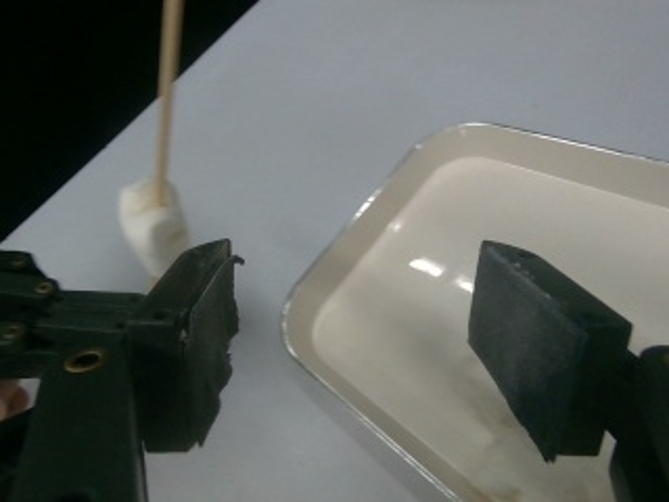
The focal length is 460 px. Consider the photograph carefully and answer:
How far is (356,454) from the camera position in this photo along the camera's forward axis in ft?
0.602

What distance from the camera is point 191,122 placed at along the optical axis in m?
0.396

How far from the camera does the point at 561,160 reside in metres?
0.213

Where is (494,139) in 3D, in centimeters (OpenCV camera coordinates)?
(7.9, -5.6, 23.1)

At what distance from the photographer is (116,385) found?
0.197 feet

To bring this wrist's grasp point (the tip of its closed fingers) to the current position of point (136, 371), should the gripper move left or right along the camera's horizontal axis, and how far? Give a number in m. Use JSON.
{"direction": "left", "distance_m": 0.033}

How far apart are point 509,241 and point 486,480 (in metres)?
0.103

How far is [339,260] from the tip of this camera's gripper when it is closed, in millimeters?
116

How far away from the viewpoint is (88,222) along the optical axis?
1.214 feet

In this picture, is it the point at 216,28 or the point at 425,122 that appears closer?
the point at 425,122

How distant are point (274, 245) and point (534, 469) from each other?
0.565 ft

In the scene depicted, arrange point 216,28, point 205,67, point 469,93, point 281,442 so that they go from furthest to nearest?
point 216,28 → point 205,67 → point 469,93 → point 281,442

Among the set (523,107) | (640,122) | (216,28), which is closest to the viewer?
(640,122)

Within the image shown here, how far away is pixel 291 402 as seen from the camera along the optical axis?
0.680 ft

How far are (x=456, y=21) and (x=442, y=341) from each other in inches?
9.56

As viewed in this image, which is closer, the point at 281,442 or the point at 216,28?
the point at 281,442

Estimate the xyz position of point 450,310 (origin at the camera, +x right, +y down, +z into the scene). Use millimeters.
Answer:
(50, 26, 202)

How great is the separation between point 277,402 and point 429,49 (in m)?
0.255

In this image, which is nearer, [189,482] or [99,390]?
[99,390]

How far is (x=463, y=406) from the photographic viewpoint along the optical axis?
0.177 meters

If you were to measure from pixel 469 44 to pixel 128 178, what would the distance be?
289 millimetres

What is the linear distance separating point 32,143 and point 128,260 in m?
0.475

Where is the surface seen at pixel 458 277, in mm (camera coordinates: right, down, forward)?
(56, 12, 210)

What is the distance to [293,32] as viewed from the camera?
0.416 metres

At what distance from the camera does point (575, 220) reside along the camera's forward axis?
0.203 meters

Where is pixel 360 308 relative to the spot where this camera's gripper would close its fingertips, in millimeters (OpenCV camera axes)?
(10, 21, 107)

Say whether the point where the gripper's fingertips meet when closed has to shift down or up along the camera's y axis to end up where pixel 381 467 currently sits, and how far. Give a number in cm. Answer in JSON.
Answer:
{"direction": "down", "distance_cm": 7.8}
